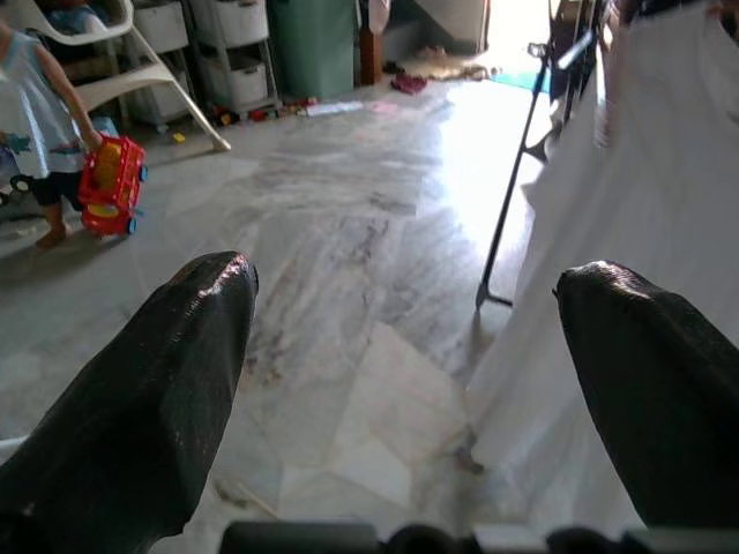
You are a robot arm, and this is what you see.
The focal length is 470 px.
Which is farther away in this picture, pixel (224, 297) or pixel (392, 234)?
pixel (392, 234)
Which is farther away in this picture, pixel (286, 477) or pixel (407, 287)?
pixel (407, 287)
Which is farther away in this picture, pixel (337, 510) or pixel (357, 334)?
pixel (357, 334)
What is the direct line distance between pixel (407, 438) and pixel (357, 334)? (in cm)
29.9 cm
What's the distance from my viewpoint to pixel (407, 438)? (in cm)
93.6 cm
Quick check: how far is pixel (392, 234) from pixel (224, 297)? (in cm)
139.6 cm
